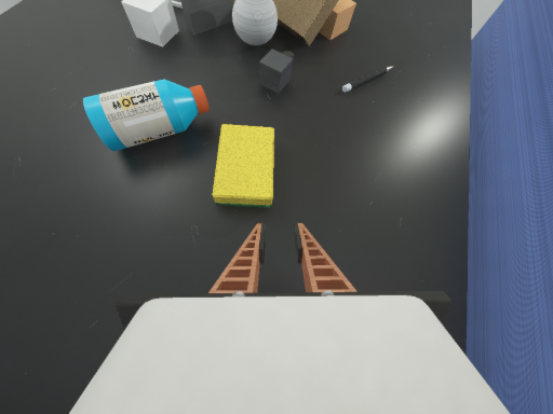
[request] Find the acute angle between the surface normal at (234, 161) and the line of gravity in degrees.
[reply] 0
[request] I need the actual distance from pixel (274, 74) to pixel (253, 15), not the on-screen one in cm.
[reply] 8.9
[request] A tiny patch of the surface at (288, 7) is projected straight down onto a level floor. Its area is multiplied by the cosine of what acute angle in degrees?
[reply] 43
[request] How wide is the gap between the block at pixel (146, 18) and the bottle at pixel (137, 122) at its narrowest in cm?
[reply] 12.6
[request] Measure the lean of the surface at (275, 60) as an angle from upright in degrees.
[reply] 90
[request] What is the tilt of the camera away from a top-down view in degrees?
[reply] 24
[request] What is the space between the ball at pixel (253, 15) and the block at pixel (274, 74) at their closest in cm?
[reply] 3.7
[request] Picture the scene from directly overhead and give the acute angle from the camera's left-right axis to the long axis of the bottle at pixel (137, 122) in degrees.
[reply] 26
